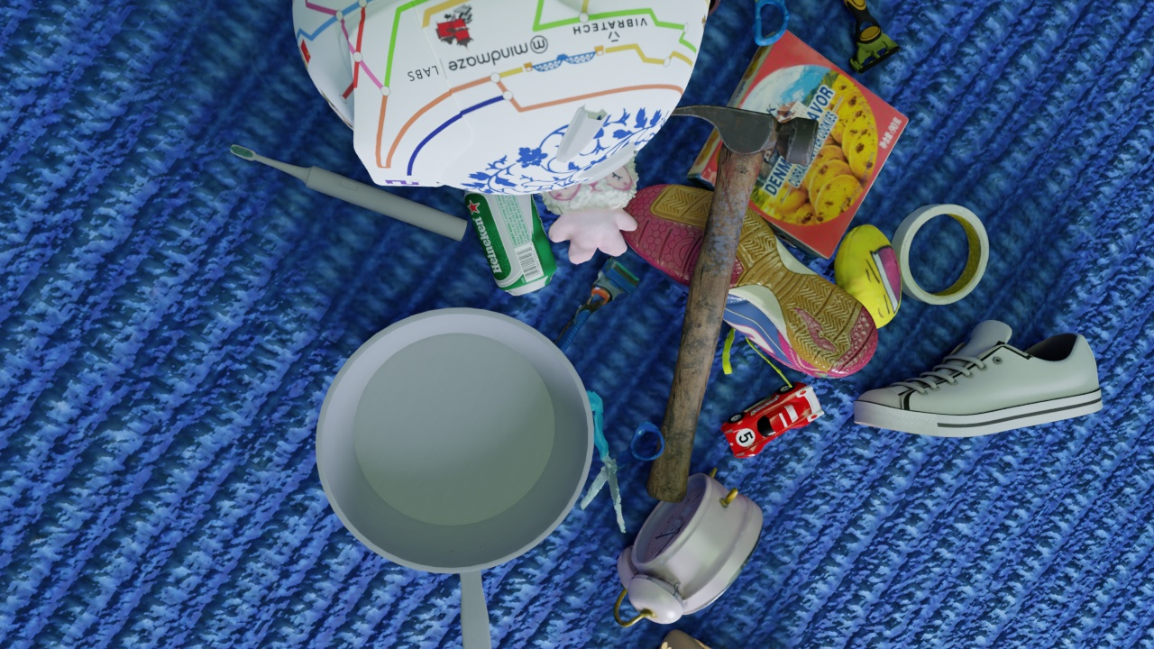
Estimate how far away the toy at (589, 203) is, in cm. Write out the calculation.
Edges: (633, 153), (572, 262)
True size across the line of sight ≈ 10.2 cm
Apparent size = √((633 − 572)² + (262 − 153)²) = 125 px
Focal length ≈ 830 px
Depth = focal length × true size ÷ apparent size = 830 × 10.2 ÷ 125 = 67.7 cm
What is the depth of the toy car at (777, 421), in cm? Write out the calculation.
Edges: (729, 443), (815, 394)
True size across the line of sight ≈ 9.2 cm
Apparent size = √((815 − 729)² + (443 − 394)²) = 99 px
Depth = focal length × true size ÷ apparent size = 830 × 9.2 ÷ 99 = 77.1 cm
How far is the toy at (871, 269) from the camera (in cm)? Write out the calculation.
Edges: (876, 227), (876, 328)
True size across the line of sight ≈ 9.0 cm
Apparent size = 328 − 227 = 101 px
Depth = focal length × true size ÷ apparent size = 830 × 9.0 ÷ 101 = 74.0 cm
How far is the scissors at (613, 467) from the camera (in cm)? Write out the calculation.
Edges: (659, 431), (617, 525)
True size across the line of sight ≈ 8.8 cm
Apparent size = √((659 − 617)² + (525 − 431)²) = 103 px
Depth = focal length × true size ÷ apparent size = 830 × 8.8 ÷ 103 = 70.9 cm
